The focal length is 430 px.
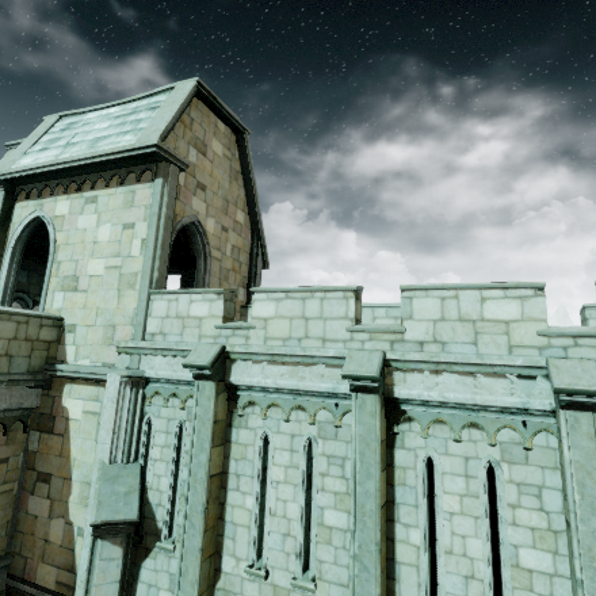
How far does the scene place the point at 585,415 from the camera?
681 cm

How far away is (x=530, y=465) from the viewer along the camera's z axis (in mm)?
7483

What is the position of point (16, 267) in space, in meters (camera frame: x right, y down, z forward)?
(-8.74, -0.99, 13.11)

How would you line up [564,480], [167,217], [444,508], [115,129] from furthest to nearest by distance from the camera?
[115,129] > [167,217] > [444,508] > [564,480]

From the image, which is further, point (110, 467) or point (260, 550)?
point (110, 467)

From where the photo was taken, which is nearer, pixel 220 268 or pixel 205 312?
pixel 205 312

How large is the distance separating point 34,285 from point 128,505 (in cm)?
1163

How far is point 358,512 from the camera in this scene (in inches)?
308

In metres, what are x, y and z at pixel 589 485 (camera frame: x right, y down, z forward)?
(4.15, 2.62, 6.69)

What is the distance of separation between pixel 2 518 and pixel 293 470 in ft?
24.2

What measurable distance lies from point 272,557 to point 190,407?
132 inches

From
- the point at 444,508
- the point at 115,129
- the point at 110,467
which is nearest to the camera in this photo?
the point at 444,508

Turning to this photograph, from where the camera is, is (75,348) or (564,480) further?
(75,348)

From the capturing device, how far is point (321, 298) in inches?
353

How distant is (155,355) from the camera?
10.3 m

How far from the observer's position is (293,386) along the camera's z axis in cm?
889

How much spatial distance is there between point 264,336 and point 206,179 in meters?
6.50

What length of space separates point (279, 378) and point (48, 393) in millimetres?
6675

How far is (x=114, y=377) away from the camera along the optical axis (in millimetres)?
10300

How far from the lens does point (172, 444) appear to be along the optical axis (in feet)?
32.9

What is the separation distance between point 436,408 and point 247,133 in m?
11.4

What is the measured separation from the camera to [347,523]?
27.6 feet

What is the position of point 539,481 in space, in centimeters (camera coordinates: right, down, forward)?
(381, 285, 740)
